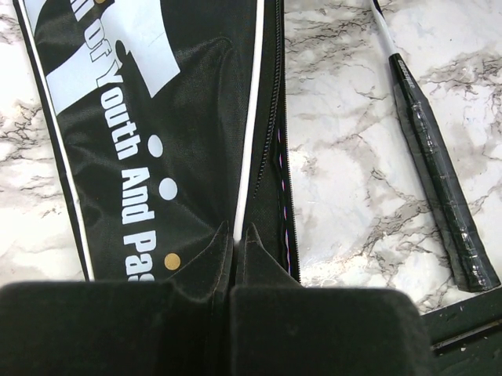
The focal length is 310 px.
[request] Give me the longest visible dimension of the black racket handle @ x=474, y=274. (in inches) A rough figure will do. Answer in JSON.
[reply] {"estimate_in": 8}
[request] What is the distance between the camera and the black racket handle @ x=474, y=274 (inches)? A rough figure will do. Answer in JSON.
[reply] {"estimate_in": 9}
